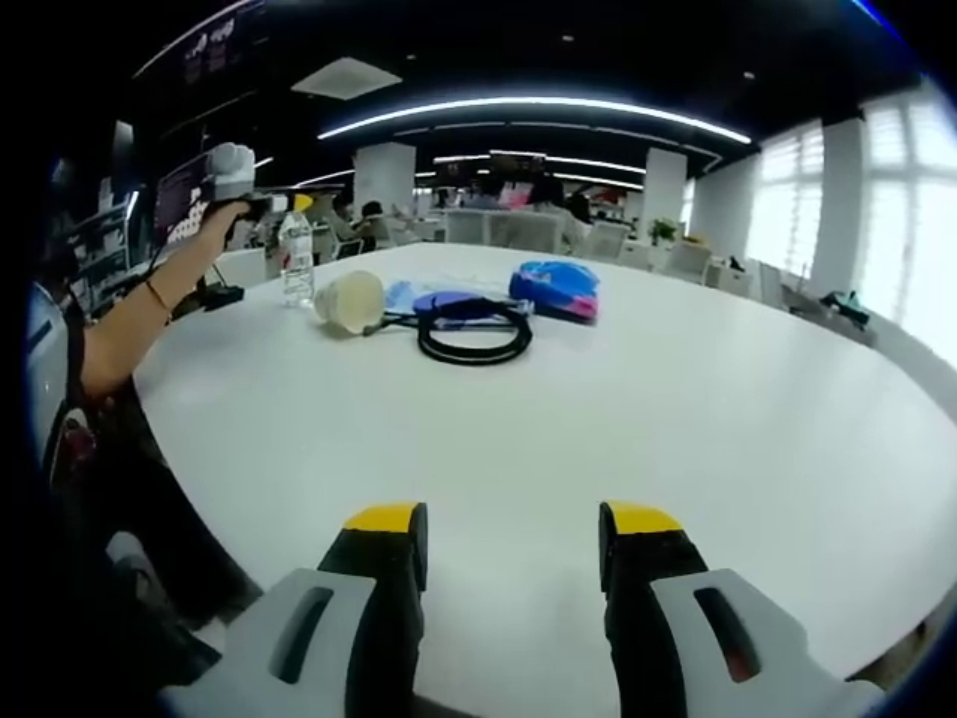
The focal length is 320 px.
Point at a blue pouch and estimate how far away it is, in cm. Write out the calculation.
Location: (554, 287)
Edge pixels: (511, 280), (597, 297)
Span in pixels = √((597 - 511)² + (297 - 280)²) = 88 px
Real span ≈ 12.8 cm
Depth = focal length · real span / span in pixels = 320 · 12.8 / 88 = 46.5 cm
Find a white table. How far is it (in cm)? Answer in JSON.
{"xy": [718, 404], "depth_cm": 27.4}
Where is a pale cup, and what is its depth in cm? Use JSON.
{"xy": [347, 301], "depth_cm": 33.5}
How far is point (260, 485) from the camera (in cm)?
14.7
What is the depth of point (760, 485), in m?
0.171
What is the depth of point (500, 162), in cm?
317.0
